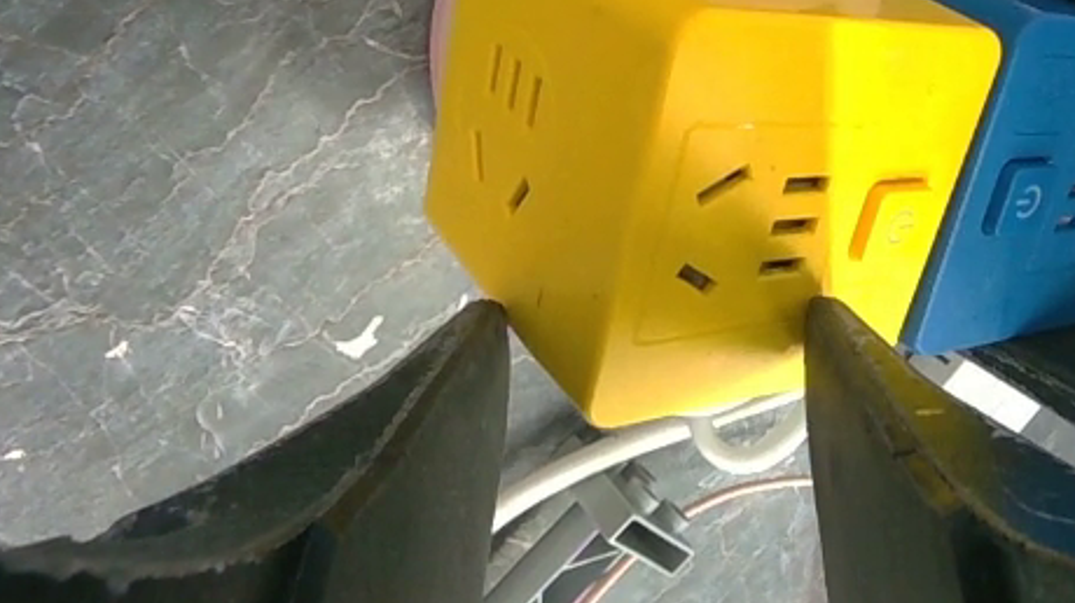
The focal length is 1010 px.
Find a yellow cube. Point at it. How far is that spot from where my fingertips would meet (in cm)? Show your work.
Where the fingertips would meet: pixel (650, 316), depth ≈ 14.9 cm
Yellow cube: pixel (711, 99), depth ≈ 11.9 cm
Ahead = object depth - fingertip depth = 11.9 - 14.9 = -3.0 cm
Right of the fingertips ≈ 0.8 cm
Down from the fingertips ≈ -2.9 cm
Straight-line distance = √(ahead² + right² + down²) = √((-3.0)² + 0.8² + (-2.9)²) = 4.2 cm
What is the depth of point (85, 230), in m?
0.173
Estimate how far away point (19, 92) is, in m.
0.158
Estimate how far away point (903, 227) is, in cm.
14.9
